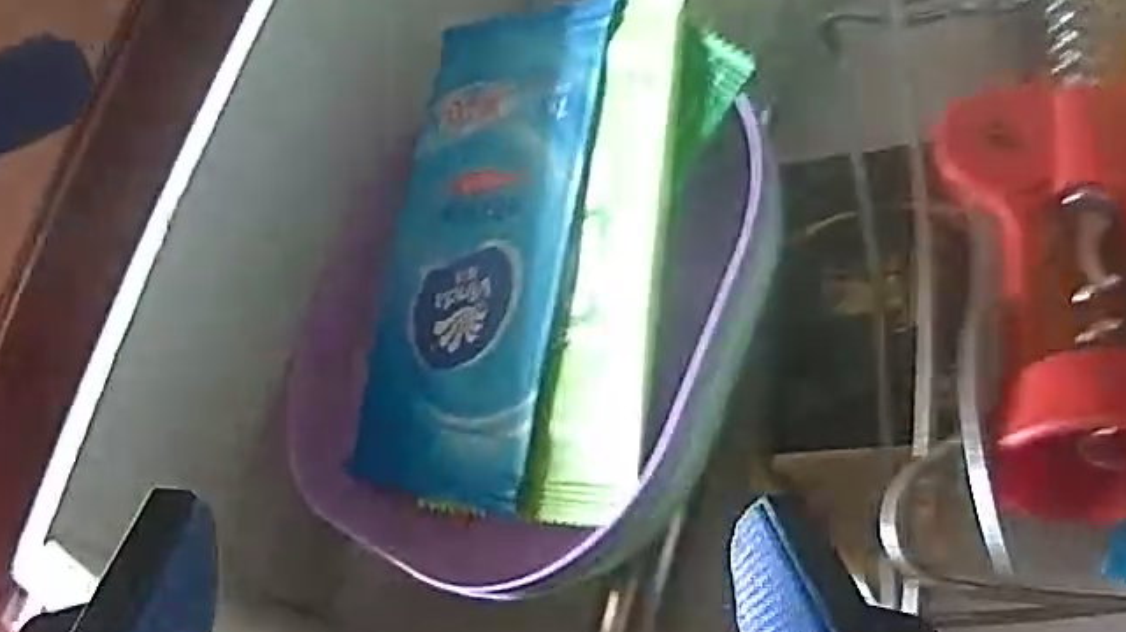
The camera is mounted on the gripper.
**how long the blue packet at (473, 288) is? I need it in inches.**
4.8 inches

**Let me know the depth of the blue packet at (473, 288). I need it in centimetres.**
25.9 centimetres

